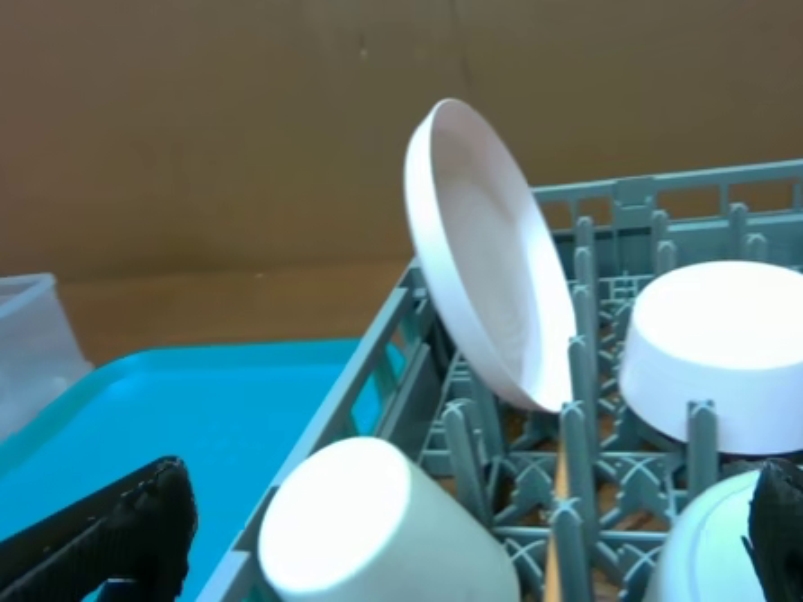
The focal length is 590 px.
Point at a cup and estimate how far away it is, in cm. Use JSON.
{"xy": [371, 521], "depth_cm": 17.9}
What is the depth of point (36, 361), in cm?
47.2
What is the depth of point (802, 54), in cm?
50.2
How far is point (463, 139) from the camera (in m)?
0.341
